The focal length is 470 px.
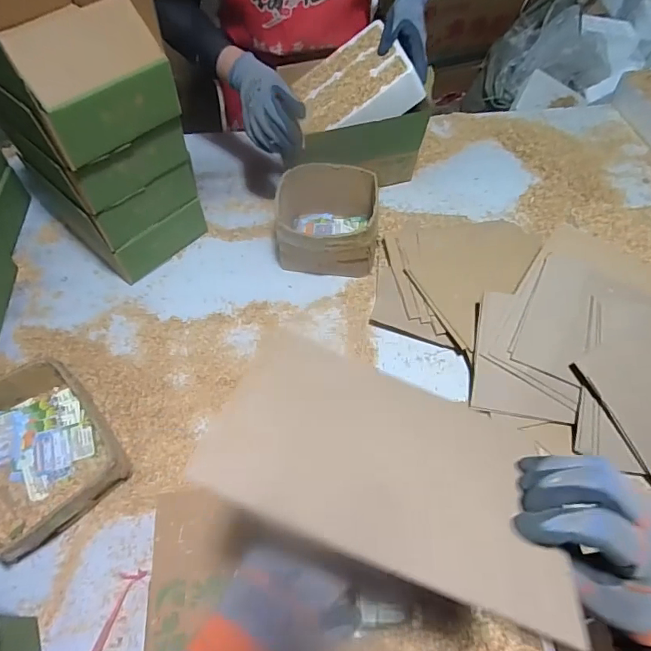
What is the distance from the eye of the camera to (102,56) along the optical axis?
0.82 meters

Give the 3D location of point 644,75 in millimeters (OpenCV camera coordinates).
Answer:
(793, -622, 1178)

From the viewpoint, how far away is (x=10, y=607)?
1.978ft

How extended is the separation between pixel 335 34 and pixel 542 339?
0.71 meters

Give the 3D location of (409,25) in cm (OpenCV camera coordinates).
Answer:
(15.6, -55.5, 86.9)

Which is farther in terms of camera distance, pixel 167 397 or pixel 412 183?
pixel 412 183

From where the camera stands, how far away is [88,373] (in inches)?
30.40

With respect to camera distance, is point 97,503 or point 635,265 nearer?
point 97,503

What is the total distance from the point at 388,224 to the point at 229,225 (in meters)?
0.32

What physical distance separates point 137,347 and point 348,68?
65.2 centimetres

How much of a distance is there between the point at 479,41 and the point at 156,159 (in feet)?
6.34

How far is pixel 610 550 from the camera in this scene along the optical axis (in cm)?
28.1

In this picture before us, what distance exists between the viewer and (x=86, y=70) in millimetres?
821

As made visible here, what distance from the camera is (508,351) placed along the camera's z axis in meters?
0.73

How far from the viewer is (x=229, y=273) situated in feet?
2.96

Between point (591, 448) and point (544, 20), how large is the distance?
2.00 metres

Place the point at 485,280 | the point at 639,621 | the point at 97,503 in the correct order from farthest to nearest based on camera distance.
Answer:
the point at 485,280
the point at 97,503
the point at 639,621

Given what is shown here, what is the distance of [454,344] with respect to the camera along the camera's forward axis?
0.79 meters

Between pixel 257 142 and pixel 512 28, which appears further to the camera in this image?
pixel 512 28

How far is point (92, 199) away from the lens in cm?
71.7

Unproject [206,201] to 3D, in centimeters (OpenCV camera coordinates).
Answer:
(-25.5, -26.5, 100.6)

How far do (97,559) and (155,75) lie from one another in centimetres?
67.0

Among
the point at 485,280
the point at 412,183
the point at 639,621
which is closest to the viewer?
the point at 639,621
